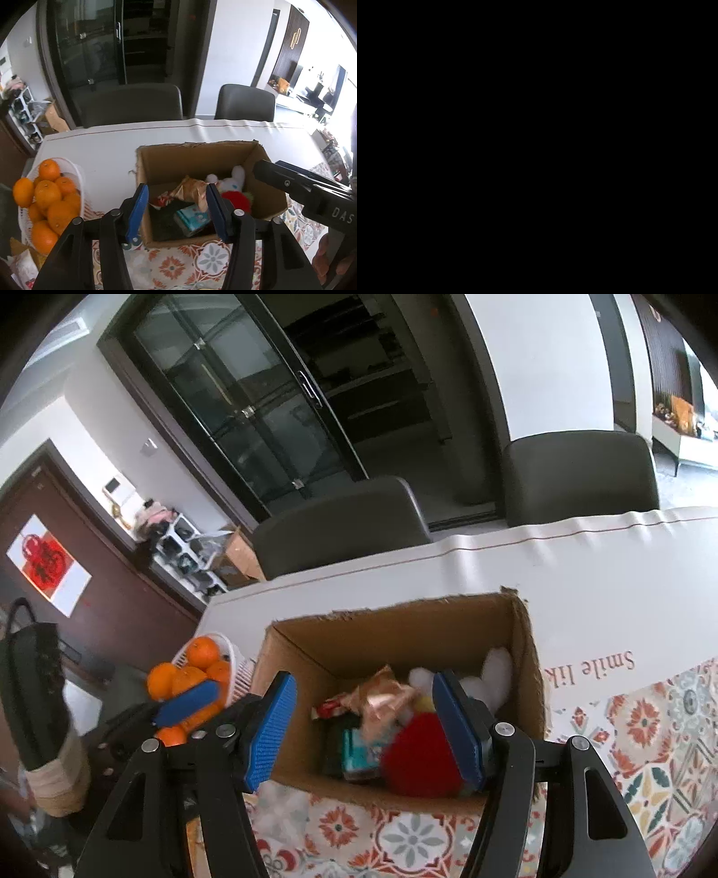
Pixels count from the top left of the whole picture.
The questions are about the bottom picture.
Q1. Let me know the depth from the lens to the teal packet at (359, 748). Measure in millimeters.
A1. About 240 millimeters.

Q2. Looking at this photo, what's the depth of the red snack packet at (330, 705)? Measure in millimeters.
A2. Approximately 289 millimeters.

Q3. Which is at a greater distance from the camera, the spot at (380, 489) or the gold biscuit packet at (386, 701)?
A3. Probably the spot at (380, 489).

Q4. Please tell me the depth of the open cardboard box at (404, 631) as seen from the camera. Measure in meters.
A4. I'd estimate 0.24 meters.

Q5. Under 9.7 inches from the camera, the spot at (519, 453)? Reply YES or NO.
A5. NO.

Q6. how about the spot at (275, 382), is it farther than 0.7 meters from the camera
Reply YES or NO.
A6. YES.

